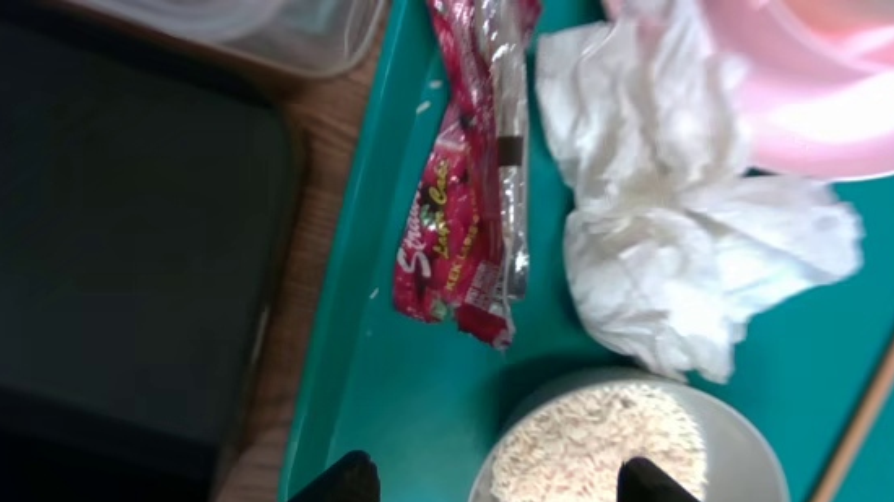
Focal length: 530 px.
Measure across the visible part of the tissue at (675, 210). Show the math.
Physical size ≈ 12.6 cm
Opposite edges: (546, 36), (752, 314)
Size in the image = √((752 - 546)² + (314 - 36)²) = 346 px
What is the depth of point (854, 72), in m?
0.160
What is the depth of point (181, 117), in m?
0.201
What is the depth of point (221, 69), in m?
0.191
